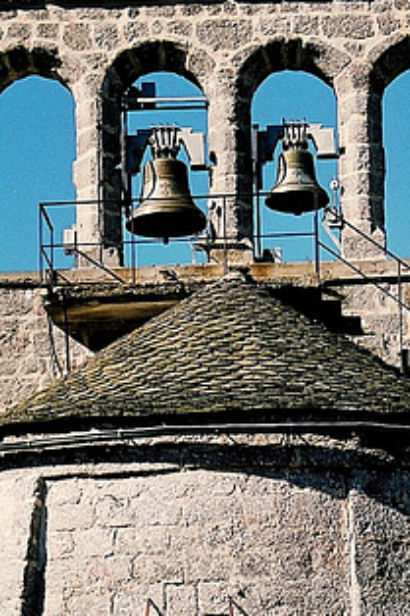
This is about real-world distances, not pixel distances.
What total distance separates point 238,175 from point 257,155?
473mm

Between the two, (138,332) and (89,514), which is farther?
(138,332)

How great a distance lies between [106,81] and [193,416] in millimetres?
7095

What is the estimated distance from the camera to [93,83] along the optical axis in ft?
67.8

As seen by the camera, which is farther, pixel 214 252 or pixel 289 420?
pixel 214 252

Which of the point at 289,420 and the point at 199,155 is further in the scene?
the point at 199,155

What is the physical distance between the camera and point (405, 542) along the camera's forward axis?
14.5m

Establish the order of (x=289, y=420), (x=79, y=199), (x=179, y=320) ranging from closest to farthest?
(x=289, y=420), (x=179, y=320), (x=79, y=199)

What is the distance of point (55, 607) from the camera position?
14.3 meters

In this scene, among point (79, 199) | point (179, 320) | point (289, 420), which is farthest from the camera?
point (79, 199)

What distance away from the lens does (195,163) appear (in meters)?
20.5

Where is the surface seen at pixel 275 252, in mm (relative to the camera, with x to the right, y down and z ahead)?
(786, -622, 22179)

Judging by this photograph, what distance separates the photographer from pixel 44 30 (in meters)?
20.9

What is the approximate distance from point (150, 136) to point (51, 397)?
227 inches

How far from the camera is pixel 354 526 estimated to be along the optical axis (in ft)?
47.2

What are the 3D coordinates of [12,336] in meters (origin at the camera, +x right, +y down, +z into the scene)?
(-1.90, 0.28, 19.81)

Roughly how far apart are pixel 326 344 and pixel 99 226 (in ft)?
14.1

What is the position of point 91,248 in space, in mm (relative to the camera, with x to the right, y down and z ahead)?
(-1140, -599, 20045)

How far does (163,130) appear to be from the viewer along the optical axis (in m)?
20.7

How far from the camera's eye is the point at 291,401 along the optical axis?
14585mm

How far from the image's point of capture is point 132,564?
1432 centimetres

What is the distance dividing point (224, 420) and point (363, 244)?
229 inches

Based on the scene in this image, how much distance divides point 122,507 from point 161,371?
149 cm
